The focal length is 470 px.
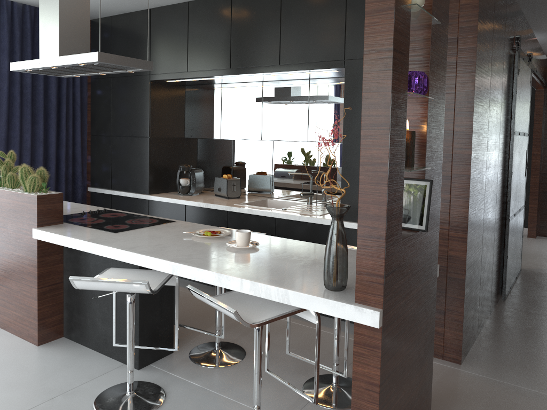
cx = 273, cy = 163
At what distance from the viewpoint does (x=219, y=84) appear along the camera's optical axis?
4.67 m

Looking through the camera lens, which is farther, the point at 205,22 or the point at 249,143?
the point at 249,143

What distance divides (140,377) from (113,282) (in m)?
0.85

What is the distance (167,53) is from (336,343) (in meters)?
3.02

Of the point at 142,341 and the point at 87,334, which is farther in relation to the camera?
the point at 87,334

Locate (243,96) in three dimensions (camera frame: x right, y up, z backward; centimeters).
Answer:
(-29, 63, -451)

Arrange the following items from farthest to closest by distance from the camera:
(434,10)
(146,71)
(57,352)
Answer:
(146,71) > (57,352) > (434,10)

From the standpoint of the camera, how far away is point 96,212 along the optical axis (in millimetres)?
3512

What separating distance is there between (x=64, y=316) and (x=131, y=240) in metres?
0.94

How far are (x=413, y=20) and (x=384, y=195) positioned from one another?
789 millimetres

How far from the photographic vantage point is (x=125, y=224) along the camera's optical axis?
3096 millimetres

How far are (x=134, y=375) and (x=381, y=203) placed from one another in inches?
73.0

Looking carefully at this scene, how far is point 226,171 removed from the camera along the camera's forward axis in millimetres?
4913

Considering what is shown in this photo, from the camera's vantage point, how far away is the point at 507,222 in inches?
158

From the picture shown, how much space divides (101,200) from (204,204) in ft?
4.90

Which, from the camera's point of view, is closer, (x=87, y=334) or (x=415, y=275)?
(x=415, y=275)

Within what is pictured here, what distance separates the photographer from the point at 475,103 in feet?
9.21

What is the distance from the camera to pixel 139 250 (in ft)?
8.04

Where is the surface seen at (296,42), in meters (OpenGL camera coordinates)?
(0.18, 0.92, -3.61)

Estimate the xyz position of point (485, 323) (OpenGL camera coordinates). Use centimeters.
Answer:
(159, -121, -353)

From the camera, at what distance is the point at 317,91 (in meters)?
4.06

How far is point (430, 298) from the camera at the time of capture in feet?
7.27

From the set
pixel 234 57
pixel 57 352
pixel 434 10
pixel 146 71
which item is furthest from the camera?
pixel 146 71
